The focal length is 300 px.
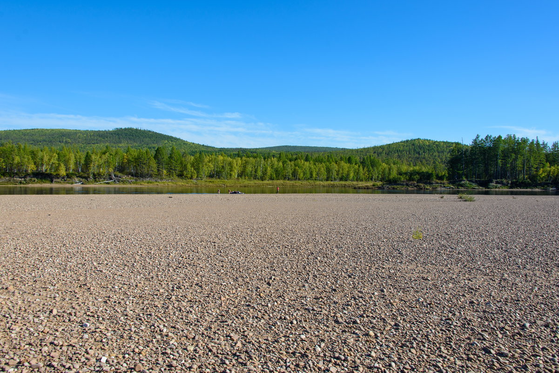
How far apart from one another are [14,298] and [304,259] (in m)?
7.28

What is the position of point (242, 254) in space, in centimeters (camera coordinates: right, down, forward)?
(-125, 233, 1030)

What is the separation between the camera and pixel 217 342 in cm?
502

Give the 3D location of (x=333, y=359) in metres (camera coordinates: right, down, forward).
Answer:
(0.82, 2.65, 4.62)

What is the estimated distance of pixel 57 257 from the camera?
9.50 m

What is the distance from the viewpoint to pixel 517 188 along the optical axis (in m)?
74.0

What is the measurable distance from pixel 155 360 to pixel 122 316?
5.65 feet

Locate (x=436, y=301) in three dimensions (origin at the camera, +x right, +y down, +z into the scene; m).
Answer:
(3.48, 2.55, 6.71)

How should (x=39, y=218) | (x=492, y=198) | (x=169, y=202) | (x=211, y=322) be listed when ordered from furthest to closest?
(x=492, y=198) > (x=169, y=202) > (x=39, y=218) > (x=211, y=322)

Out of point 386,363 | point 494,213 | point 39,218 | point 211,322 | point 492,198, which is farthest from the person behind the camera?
point 492,198

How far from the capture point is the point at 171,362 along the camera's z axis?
445 cm

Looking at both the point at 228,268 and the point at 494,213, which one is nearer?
the point at 228,268

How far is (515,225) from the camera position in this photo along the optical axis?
55.1ft

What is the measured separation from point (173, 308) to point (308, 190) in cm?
6341

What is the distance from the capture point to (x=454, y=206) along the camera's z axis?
28266mm

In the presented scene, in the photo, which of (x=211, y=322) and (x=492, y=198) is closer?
(x=211, y=322)

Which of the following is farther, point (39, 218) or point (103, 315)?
point (39, 218)

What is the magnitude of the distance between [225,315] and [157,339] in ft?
4.41

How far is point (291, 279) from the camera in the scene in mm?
8008

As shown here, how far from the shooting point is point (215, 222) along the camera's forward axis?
17047 mm

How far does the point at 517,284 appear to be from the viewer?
7719mm

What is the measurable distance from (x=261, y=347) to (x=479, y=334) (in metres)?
3.87

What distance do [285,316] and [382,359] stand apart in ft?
6.35
